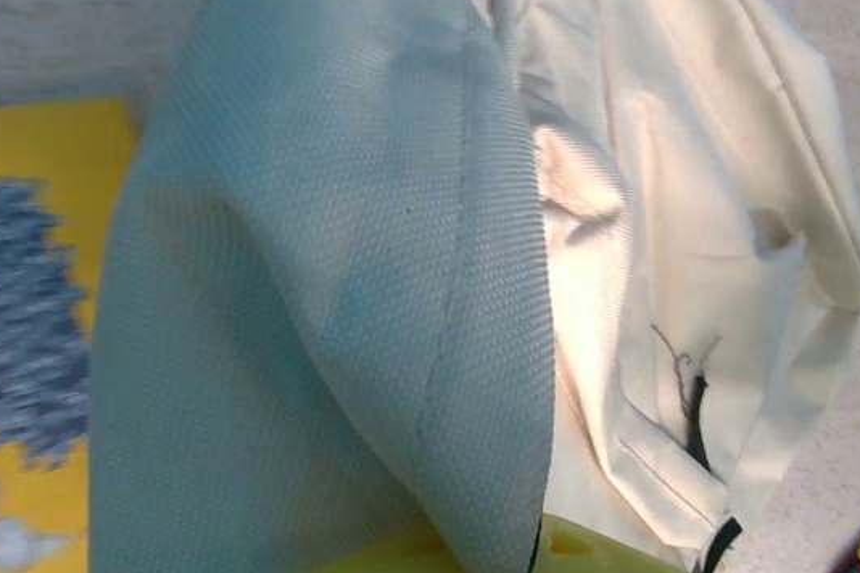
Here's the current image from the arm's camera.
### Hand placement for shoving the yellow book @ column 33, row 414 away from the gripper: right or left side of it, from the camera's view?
right

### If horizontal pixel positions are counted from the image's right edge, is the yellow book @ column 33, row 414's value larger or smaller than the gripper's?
larger

